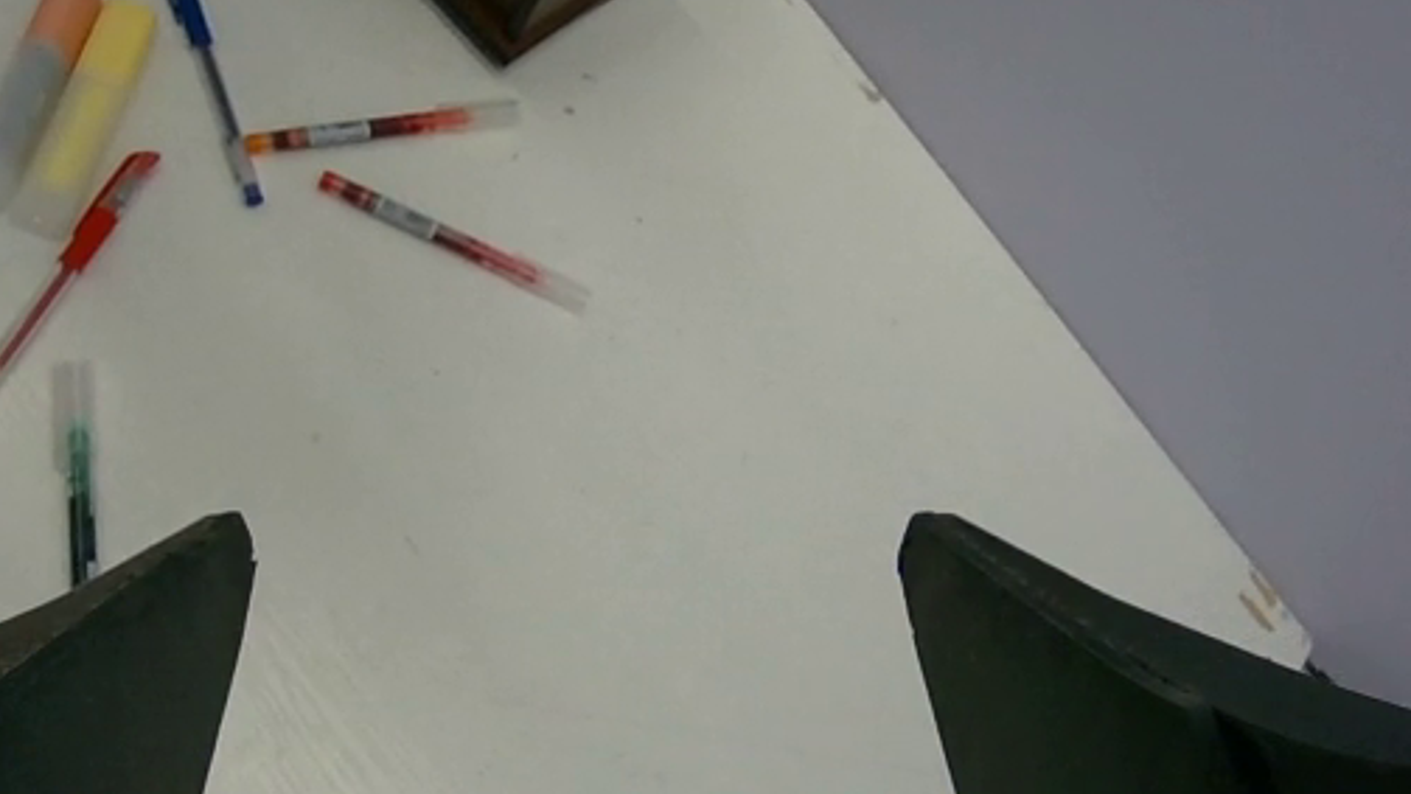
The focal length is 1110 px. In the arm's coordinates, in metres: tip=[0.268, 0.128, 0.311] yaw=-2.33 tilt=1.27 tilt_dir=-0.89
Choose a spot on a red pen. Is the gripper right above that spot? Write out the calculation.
Red pen: at (105, 211)
Spot straight below the gripper: (247, 742)
Offset right in the image: about -0.082 m
Offset up in the image: about 0.210 m
Image right, in the arm's axes = (cos(yaw), sin(yaw)) = (cos(-2.33), sin(-2.33)) = (-0.688, -0.725)
Image up, in the arm's axes = (-sin(yaw), cos(yaw)) = (0.725, -0.688)
Move = offset right * image right + offset up * image up = -0.082 * (-0.688, -0.725) + 0.210 * (0.725, -0.688) = (0.209, -0.085) m
Target = tip + move = (0.268, 0.128) + (0.209, -0.085) = (0.477, 0.043) m
Length of the move = sqrt(0.209^2 + (-0.085)^2) = 0.226 m
Lined up (within 0.02 m)? 0.226 >= 0.02, so no
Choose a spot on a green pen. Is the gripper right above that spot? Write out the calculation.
Green pen: at (74, 377)
Spot straight below the gripper: (247, 742)
Offset right in the image: about -0.082 m
Offset up in the image: about 0.137 m
Image right, in the arm's axes = (cos(yaw), sin(yaw)) = (cos(-2.33), sin(-2.33)) = (-0.688, -0.725)
Image up, in the arm's axes = (-sin(yaw), cos(yaw)) = (0.725, -0.688)
Move = offset right * image right + offset up * image up = -0.082 * (-0.688, -0.725) + 0.137 * (0.725, -0.688) = (0.156, -0.035) m
Target = tip + move = (0.268, 0.128) + (0.156, -0.035) = (0.424, 0.093) m
Length of the move = sqrt(0.156^2 + (-0.035)^2) = 0.160 m
Lined up (within 0.02 m)? 0.160 >= 0.02, so no
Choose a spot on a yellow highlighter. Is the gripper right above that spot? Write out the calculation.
Yellow highlighter: at (116, 49)
Spot straight below the gripper: (247, 742)
Offset right in the image: about -0.089 m
Offset up in the image: about 0.285 m
Image right, in the arm's axes = (cos(yaw), sin(yaw)) = (cos(-2.33), sin(-2.33)) = (-0.688, -0.725)
Image up, in the arm's axes = (-sin(yaw), cos(yaw)) = (0.725, -0.688)
Move = offset right * image right + offset up * image up = -0.089 * (-0.688, -0.725) + 0.285 * (0.725, -0.688) = (0.268, -0.132) m
Target = tip + move = (0.268, 0.128) + (0.268, -0.132) = (0.536, -0.004) m
Length of the move = sqrt(0.268^2 + (-0.132)^2) = 0.299 m
Lined up (within 0.02 m)? 0.299 >= 0.02, so no
